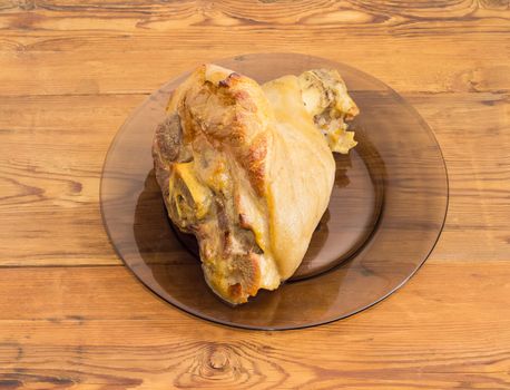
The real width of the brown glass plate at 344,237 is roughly 0.263 meters.
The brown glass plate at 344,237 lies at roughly 0.830 meters from the camera.
